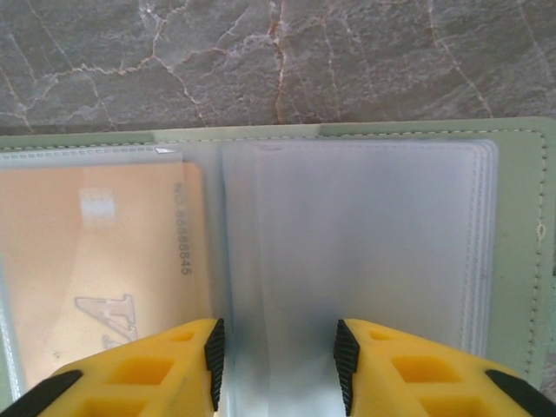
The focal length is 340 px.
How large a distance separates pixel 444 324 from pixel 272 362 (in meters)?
0.048

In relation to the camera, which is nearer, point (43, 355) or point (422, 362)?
point (422, 362)

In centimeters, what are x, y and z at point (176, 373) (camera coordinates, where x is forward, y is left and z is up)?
(6.2, 1.9, -3.1)

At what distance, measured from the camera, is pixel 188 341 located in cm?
7.5

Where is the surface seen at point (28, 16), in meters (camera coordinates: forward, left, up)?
(0.088, 0.066, 0.050)

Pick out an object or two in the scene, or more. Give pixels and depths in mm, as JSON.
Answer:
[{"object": "golden-brown credit card", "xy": [104, 261], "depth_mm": 91}]

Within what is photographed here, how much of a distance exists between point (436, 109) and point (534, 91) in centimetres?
2.4

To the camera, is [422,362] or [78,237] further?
[78,237]

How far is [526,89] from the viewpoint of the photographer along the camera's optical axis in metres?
0.085

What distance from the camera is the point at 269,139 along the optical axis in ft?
0.290

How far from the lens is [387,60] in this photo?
0.085m

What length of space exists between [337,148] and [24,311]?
96 mm

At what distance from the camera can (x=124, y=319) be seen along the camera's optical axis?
0.305ft

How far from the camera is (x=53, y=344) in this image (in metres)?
0.095

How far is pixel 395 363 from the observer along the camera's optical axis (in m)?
0.068

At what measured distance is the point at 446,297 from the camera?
3.56 inches

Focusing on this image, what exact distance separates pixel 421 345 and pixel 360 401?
0.018 metres

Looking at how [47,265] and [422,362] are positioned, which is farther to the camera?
[47,265]
